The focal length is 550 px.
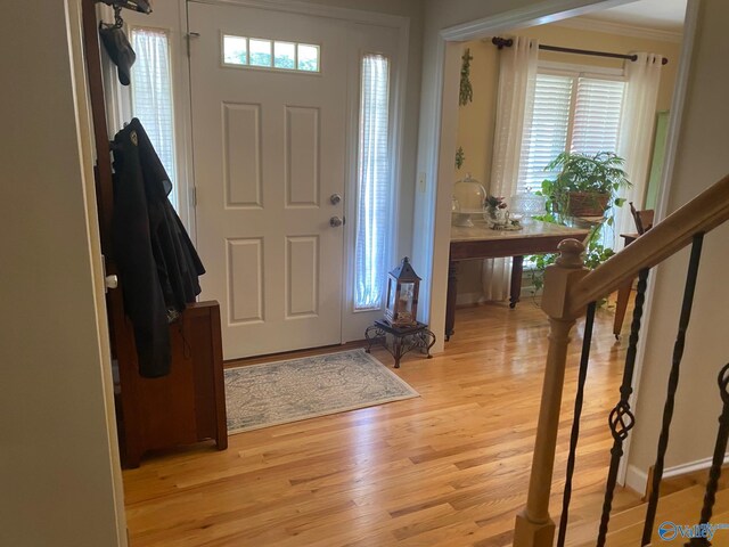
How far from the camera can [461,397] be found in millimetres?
3188

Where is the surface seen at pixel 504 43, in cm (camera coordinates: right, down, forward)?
(116, -190, 458)

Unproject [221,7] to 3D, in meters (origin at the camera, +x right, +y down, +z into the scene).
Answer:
(-0.80, -1.48, 3.08)

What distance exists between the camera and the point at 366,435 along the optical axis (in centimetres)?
273

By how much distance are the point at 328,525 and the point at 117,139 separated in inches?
67.7

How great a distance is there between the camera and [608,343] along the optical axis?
4148 mm

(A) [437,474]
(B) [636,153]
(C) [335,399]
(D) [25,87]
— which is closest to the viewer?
(D) [25,87]

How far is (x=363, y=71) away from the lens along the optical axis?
11.6 ft

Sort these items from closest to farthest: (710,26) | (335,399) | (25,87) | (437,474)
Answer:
(25,87) → (710,26) → (437,474) → (335,399)

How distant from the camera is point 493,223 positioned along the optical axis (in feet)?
14.4

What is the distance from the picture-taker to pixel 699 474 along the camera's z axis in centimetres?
219

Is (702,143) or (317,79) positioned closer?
(702,143)

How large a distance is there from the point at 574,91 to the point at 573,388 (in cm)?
299

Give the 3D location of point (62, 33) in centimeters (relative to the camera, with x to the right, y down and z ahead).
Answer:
(-60, -48, 110)

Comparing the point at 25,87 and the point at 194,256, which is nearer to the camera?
the point at 25,87

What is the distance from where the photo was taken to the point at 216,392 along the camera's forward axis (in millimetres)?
2518

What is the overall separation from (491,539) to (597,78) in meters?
4.52

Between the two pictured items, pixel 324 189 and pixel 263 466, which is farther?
pixel 324 189

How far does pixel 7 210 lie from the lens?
1.13 m

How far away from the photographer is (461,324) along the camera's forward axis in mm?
4535

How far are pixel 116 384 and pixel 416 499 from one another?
152 cm

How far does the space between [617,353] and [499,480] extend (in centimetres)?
199

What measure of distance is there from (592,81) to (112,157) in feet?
14.6
